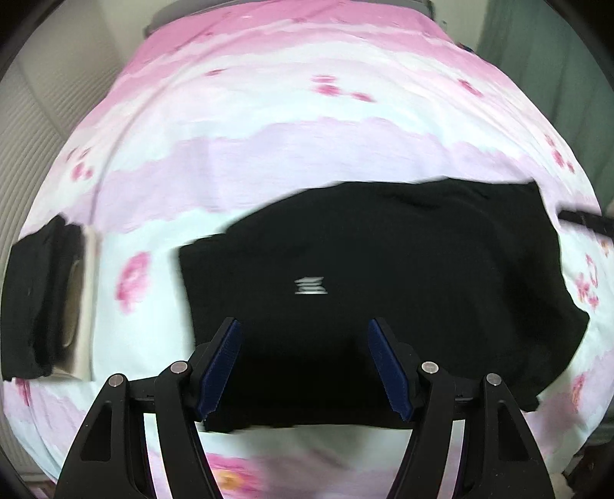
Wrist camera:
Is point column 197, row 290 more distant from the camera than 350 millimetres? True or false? False
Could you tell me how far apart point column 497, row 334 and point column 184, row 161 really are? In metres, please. About 0.416 metres
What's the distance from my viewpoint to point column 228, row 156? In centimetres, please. About 26.2 centimetres
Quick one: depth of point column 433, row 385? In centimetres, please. About 6.5 centimetres
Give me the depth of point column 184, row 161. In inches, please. About 10.6 inches
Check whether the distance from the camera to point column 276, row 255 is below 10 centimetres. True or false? False
